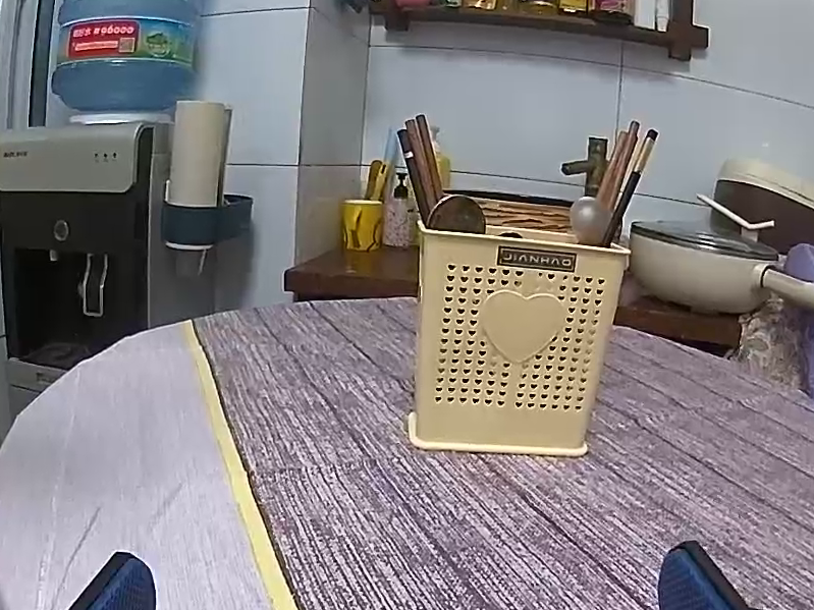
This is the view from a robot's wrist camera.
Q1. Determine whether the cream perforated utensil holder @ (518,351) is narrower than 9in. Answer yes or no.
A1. yes

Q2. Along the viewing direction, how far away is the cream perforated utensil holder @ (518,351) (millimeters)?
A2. 418mm

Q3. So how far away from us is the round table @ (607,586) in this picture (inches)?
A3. 12in

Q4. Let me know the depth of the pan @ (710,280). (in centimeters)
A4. 92cm

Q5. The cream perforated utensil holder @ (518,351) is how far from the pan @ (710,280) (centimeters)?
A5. 67cm

